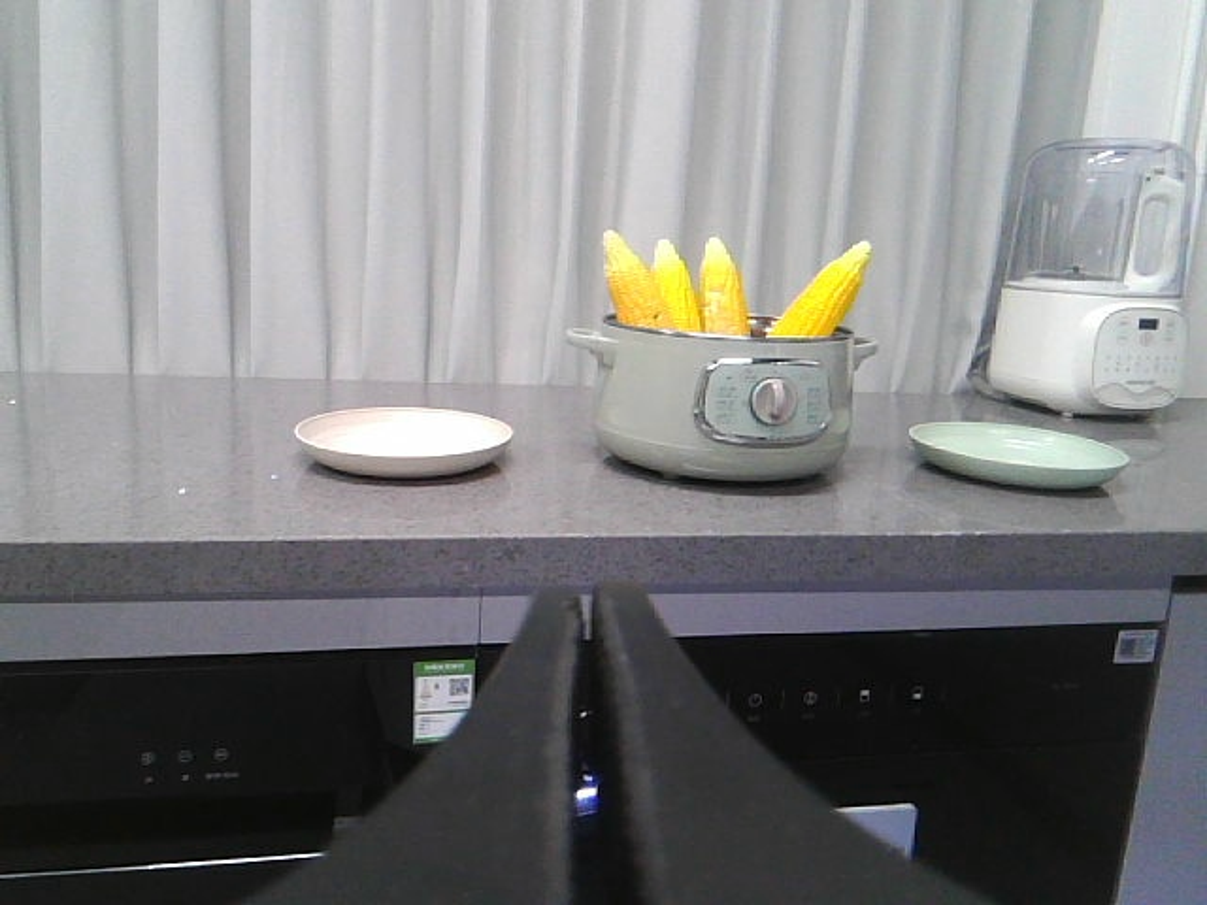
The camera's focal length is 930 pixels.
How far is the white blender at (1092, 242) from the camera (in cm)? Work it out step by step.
Physical span ≈ 36.7 cm
Endpoints: (1084, 412), (1098, 139)
Span in the image = √((1098 − 1084)² + (412 − 139)²) = 273 px
Depth = focal length × physical span ÷ span in the image = 930 × 36.7 ÷ 273 = 125.0 cm
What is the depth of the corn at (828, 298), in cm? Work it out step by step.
Physical span ≈ 4.2 cm
Endpoints: (811, 283), (845, 313)
Span in the image = √((845 − 811)² + (313 − 283)²) = 45 px
Depth = focal length × physical span ÷ span in the image = 930 × 4.2 ÷ 45 = 86.8 cm
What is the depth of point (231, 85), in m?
1.163
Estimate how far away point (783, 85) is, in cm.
127.3
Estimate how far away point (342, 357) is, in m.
1.258
